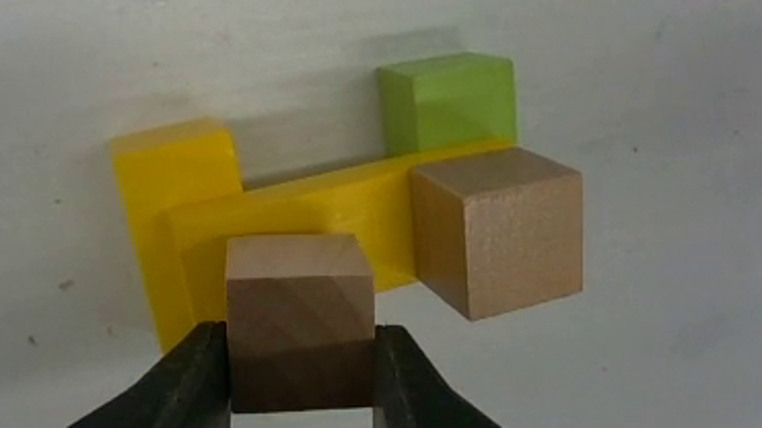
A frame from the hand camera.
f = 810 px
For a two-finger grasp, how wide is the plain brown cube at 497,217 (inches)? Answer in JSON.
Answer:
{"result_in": 1.3}
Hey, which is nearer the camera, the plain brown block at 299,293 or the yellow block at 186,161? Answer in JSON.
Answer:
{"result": "plain brown block"}
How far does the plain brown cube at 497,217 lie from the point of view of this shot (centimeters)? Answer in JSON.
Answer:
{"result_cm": 14.8}
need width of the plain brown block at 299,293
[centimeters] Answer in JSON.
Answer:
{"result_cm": 2.5}
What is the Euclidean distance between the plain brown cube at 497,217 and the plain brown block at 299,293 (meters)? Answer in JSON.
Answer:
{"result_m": 0.040}
